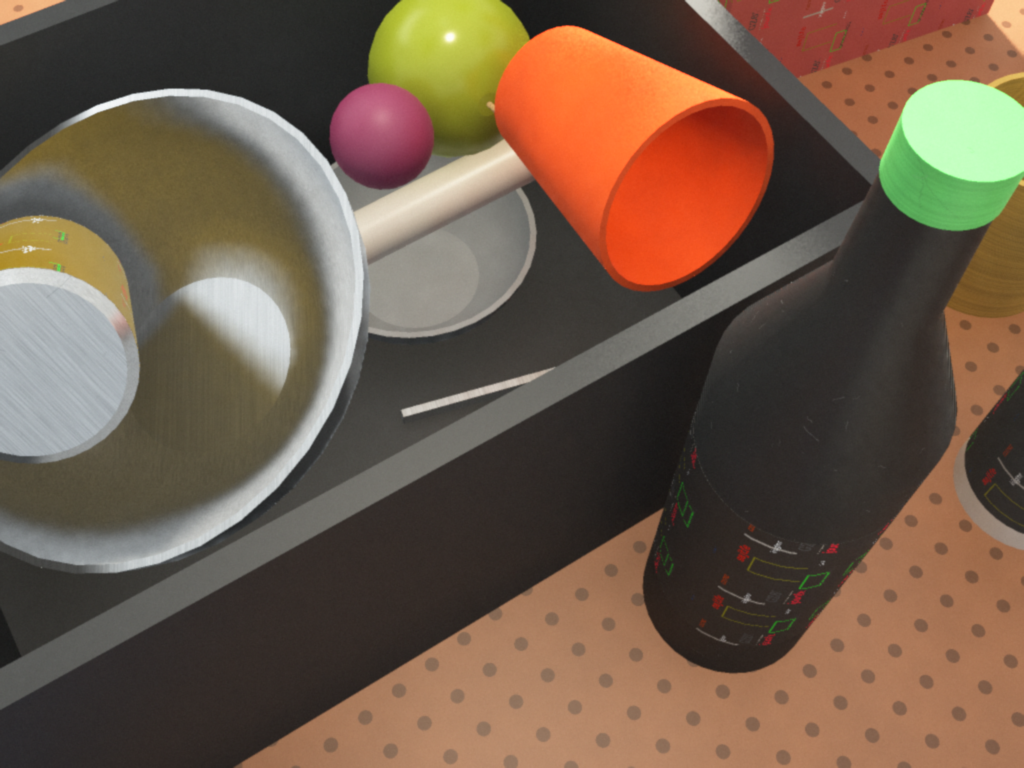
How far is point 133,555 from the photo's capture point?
0.413 metres

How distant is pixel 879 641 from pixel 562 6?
1.099 feet

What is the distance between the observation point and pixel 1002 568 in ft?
1.695

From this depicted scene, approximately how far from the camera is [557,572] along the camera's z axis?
1.682 feet

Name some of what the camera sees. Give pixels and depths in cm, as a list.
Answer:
- bottle [831,396]: 31.0 cm
- cup [598,131]: 40.3 cm

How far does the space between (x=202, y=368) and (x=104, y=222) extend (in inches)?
3.08

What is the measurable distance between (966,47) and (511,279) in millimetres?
342

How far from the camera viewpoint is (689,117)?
45.2 cm

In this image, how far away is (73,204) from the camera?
1.562 feet

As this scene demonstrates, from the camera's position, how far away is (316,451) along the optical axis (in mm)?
393

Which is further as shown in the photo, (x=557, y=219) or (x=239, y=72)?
(x=557, y=219)

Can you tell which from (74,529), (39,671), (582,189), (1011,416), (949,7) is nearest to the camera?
(39,671)

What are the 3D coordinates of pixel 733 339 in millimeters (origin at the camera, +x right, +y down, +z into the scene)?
(68, -14, 345)

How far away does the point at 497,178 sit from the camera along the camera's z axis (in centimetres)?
51.0

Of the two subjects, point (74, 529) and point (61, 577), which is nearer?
point (74, 529)

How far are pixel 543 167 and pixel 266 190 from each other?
11.9cm

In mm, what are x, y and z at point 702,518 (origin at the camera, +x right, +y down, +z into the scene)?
(66, 47, 390)

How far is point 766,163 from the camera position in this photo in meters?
0.430
